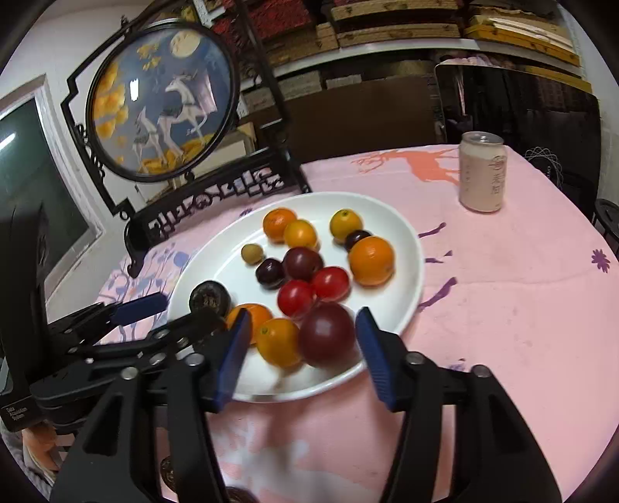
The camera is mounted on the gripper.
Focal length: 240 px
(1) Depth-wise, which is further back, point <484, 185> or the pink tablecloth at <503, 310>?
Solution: point <484, 185>
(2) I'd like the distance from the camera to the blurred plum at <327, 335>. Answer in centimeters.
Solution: 12.5
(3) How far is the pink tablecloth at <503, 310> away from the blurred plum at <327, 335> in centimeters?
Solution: 14.8
